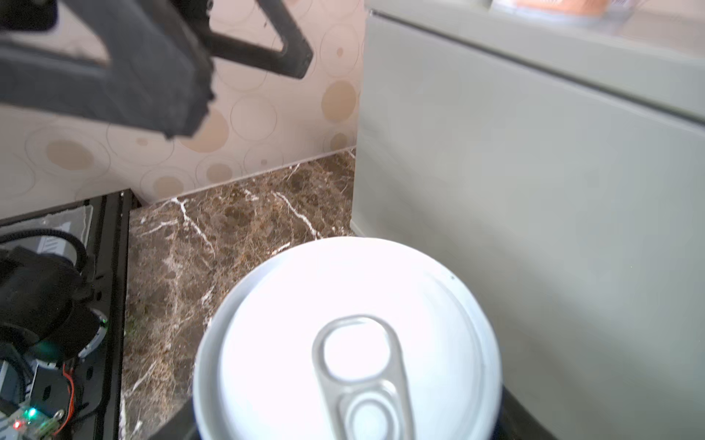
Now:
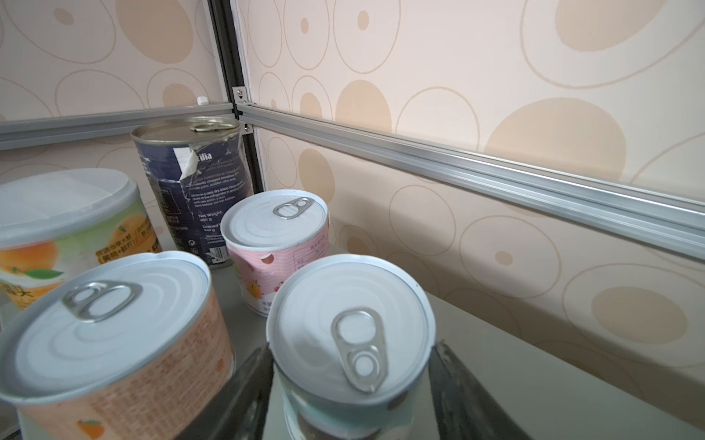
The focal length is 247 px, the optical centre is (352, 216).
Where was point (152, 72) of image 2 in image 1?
out of view
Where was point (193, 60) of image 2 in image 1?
out of view
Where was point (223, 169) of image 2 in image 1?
out of view
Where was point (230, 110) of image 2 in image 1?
out of view
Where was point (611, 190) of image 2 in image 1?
out of view
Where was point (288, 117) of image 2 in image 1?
out of view
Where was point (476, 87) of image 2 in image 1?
out of view
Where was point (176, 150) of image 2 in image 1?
out of view
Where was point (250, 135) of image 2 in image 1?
out of view
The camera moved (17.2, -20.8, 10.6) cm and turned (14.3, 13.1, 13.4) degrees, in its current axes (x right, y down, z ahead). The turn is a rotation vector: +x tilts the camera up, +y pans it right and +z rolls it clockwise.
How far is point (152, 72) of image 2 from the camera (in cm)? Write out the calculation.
In image 1: out of view, so can't triangulate
Depth by eye ≈ 42.8 cm
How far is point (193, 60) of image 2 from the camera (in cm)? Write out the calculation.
In image 1: out of view, so can't triangulate
Depth by eye ≈ 46.4 cm
